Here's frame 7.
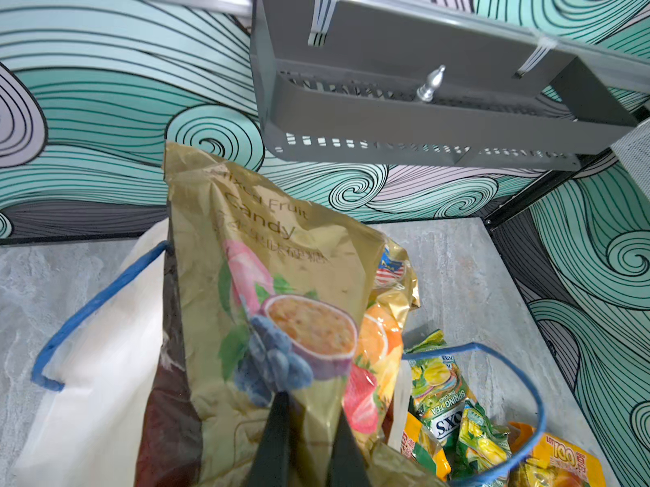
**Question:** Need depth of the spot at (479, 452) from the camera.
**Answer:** approx. 18.0 inches

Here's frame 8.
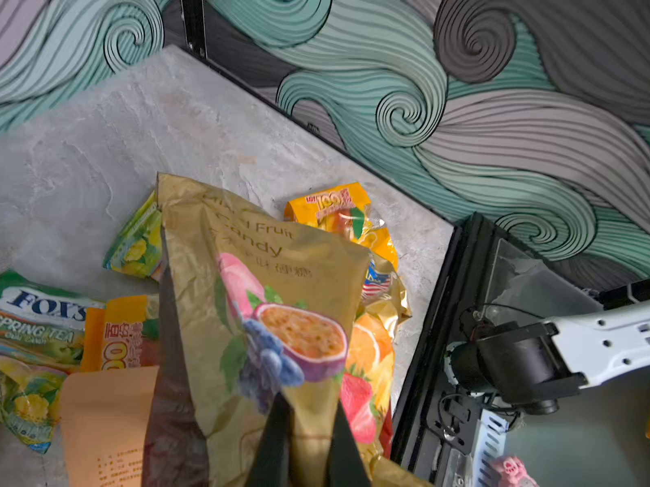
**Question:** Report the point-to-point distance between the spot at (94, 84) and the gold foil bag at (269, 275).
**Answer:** approx. 24.7 inches

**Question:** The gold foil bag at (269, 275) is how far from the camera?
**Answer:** approx. 4.7 inches

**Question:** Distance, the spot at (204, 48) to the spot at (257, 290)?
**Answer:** approx. 29.8 inches

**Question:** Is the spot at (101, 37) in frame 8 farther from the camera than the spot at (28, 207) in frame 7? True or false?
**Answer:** true

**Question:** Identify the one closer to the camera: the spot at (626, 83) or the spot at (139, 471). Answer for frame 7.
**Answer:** the spot at (139, 471)

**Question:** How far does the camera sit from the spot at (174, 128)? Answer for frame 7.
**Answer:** approx. 14.0 inches

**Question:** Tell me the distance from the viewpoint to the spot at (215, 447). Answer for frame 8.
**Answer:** approx. 3.7 inches

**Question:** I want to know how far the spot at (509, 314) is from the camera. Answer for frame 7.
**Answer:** approx. 26.5 inches

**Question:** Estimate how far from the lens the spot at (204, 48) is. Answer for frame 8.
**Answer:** approx. 25.6 inches

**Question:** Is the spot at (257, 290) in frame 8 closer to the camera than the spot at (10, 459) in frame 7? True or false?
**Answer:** true

